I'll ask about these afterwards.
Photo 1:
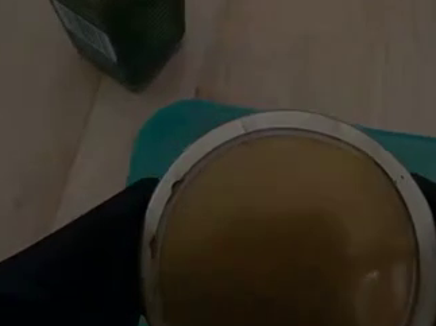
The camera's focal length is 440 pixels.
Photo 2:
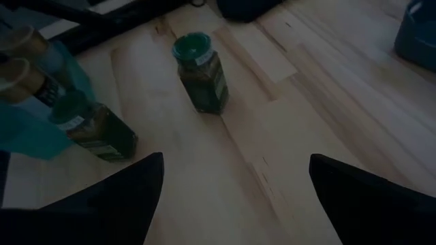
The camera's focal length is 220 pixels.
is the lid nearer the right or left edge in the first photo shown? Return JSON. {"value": "right"}
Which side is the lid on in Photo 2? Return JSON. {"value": "left"}
